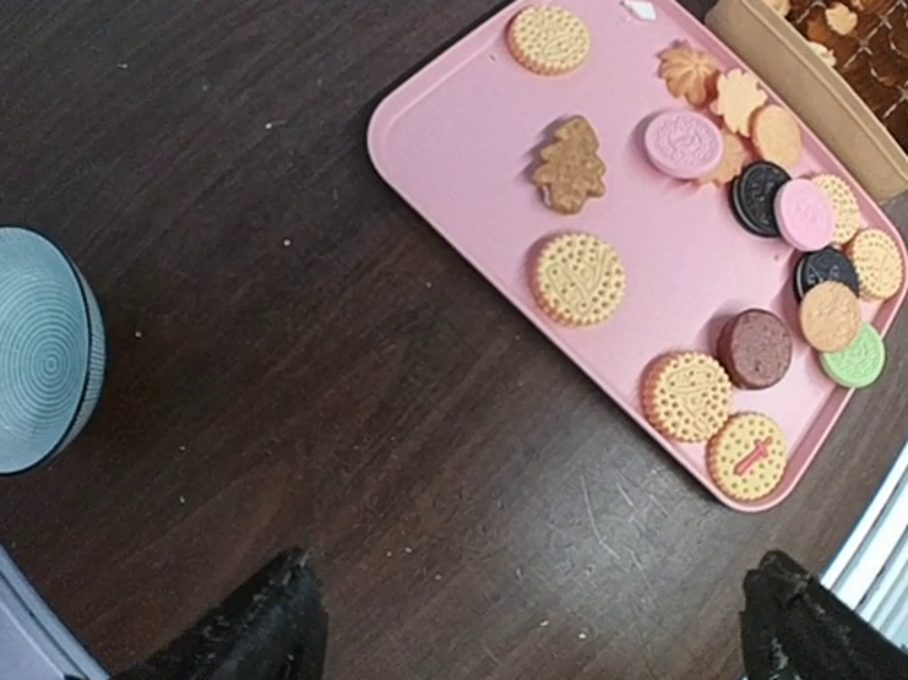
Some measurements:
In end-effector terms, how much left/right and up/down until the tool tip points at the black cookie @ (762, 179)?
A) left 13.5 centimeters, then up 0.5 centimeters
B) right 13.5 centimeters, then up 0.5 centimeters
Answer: B
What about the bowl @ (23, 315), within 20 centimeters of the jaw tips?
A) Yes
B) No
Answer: B
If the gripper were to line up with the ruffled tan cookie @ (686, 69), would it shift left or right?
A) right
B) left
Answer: A
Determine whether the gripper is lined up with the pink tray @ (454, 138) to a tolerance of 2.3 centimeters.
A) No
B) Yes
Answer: A
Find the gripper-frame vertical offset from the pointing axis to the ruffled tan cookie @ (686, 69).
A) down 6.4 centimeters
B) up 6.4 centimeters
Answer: B
